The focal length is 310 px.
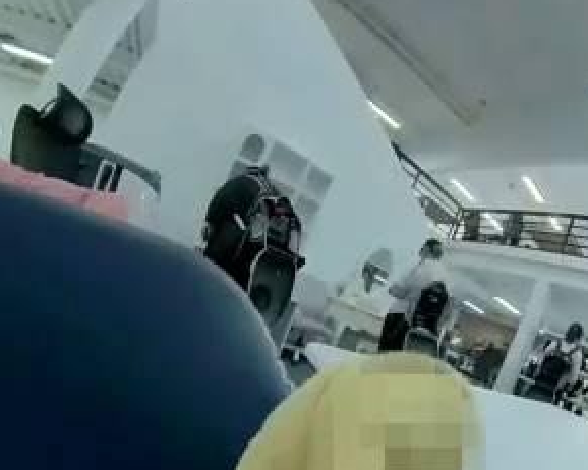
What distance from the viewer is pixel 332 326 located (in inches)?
122.48

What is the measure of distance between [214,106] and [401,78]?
5.876 m

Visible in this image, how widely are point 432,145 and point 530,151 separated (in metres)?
2.989

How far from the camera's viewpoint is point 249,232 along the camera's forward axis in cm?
187.9

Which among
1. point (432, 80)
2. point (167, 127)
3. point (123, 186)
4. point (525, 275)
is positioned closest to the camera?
point (123, 186)

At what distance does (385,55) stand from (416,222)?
482.6cm

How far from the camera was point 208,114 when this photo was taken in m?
2.949

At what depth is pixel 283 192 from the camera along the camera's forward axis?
315.2 centimetres

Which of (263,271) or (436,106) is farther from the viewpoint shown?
(436,106)

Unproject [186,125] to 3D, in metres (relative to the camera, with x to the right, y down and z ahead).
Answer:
(-0.958, -0.986, 2.886)

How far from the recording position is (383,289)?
3.743m

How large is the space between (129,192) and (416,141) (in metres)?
8.843

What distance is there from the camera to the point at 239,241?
1.895 meters

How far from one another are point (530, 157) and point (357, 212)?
5.577m

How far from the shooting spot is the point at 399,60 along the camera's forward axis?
21.855ft

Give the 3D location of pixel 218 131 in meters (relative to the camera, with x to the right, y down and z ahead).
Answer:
(-0.688, -0.944, 2.973)

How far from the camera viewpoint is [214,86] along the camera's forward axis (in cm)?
296.8

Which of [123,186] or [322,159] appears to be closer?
[123,186]

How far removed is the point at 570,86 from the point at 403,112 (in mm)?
4410

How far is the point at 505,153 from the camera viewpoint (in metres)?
6.649

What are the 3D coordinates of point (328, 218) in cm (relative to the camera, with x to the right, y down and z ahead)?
(36.0, -17.9, 337.7)

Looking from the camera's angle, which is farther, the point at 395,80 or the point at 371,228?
the point at 395,80

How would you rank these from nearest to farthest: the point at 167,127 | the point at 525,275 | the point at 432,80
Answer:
the point at 167,127 < the point at 525,275 < the point at 432,80
